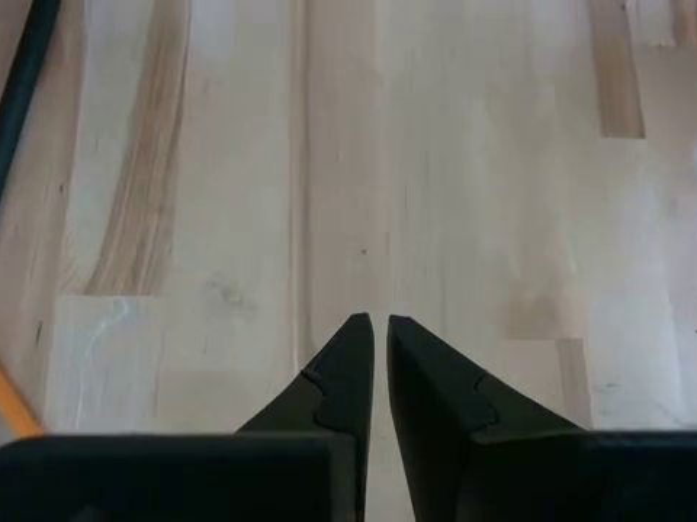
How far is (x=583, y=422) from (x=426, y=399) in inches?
6.23

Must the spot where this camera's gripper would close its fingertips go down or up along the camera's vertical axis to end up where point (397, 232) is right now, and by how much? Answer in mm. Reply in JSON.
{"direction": "up", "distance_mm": 31}

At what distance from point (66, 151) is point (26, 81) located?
3.5 cm

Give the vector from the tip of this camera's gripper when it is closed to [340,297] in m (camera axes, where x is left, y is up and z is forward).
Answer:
(0.013, 0.003, 0.089)

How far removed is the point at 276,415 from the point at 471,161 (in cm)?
18.0

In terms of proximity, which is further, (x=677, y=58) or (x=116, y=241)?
(x=677, y=58)

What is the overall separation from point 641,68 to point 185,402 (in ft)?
0.872

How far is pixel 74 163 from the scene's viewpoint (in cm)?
19.8

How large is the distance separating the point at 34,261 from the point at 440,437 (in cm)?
18.6

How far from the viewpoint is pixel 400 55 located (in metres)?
0.224

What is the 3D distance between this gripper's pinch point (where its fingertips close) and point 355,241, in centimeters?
9.9

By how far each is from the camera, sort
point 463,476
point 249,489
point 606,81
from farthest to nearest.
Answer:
point 606,81, point 463,476, point 249,489

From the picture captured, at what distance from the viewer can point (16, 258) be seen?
0.188 m

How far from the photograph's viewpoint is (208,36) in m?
0.216

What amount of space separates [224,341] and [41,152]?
0.112 m

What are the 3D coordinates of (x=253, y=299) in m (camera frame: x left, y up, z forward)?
(0.039, -0.016, 0.194)

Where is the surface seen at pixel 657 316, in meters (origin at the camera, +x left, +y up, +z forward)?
(-0.139, -0.025, 0.212)

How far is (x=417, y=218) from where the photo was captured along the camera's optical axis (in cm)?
20.9

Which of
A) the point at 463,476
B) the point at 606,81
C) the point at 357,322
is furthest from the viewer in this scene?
the point at 606,81

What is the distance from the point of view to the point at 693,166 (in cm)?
22.9

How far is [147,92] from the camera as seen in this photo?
0.681ft

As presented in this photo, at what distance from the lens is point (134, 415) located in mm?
181

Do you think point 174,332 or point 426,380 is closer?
point 426,380

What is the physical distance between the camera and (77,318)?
186mm

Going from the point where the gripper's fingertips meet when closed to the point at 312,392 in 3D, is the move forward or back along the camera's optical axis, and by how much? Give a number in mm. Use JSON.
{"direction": "back", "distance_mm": 40}

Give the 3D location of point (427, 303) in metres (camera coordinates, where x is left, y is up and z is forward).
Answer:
(-0.034, -0.018, 0.202)
